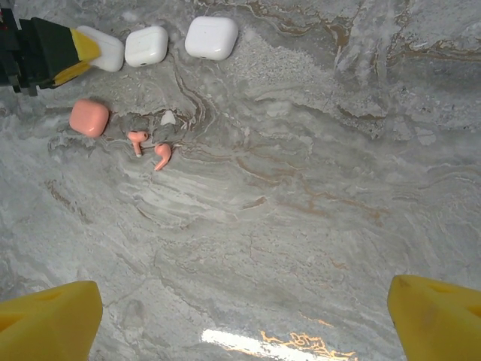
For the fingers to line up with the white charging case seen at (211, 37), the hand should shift 3.1 centimeters to the left.
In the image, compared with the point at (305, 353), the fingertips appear higher.
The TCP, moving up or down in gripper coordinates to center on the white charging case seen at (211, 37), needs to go 7.7 centimeters up.
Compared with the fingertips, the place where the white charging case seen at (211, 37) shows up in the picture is higher.
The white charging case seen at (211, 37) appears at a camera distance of 30.4 centimeters.
